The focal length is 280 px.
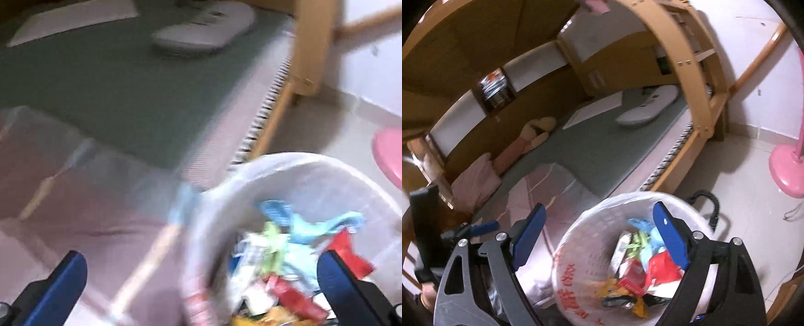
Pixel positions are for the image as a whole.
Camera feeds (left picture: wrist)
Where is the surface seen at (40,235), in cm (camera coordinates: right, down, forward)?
(-21.1, 9.3, 31.7)

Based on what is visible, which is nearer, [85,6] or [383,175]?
[383,175]

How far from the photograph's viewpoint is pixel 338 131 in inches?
41.07

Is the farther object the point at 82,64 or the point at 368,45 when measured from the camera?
the point at 368,45

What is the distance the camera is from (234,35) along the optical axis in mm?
727

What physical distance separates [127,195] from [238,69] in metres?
0.411

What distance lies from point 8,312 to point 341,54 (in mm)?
1252

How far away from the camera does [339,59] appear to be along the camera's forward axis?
1025mm

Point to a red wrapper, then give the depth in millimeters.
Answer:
(348,251), 312 millimeters

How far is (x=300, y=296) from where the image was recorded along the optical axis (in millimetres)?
295

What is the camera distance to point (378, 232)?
0.299m

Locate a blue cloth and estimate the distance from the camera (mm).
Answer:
(308, 232), 351 mm

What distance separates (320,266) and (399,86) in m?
1.219

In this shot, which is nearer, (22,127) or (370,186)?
(370,186)

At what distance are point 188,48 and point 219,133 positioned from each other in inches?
10.65

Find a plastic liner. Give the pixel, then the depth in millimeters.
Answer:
(385,196), 294 millimeters

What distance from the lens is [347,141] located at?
100.5cm

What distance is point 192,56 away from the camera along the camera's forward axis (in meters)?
0.658

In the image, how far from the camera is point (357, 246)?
0.326 m

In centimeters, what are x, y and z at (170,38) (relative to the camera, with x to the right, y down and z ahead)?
(-7.1, -29.1, 60.7)
